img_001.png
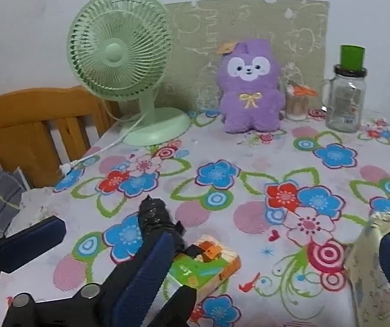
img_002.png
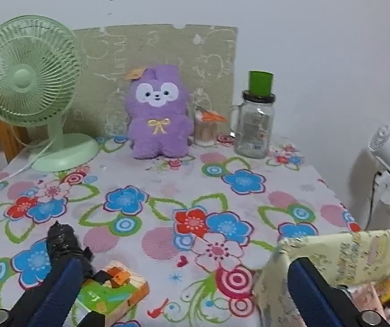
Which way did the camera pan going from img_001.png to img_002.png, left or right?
right
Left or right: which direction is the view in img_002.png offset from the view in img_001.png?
right
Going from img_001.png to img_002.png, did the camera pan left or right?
right
